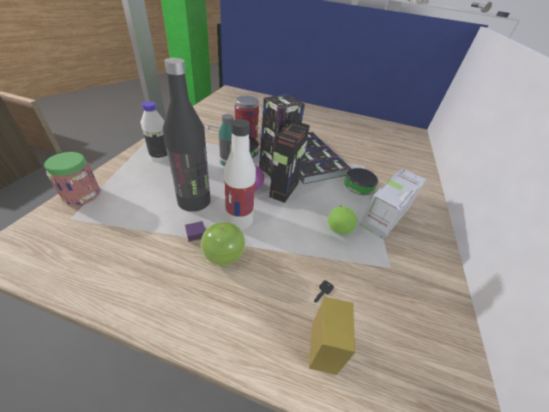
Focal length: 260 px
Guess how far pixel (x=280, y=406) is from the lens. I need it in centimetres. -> 35.3 centimetres
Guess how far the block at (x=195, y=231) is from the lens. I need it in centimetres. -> 53.7 centimetres
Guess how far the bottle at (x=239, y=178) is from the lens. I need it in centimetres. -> 48.1 centimetres
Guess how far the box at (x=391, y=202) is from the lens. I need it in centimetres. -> 54.6 centimetres
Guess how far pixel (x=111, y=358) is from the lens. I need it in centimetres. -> 108.2 centimetres
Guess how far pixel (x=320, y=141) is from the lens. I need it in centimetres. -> 86.1 centimetres
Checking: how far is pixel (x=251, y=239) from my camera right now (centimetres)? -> 55.7 centimetres
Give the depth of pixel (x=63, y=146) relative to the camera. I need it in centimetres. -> 214.4 centimetres
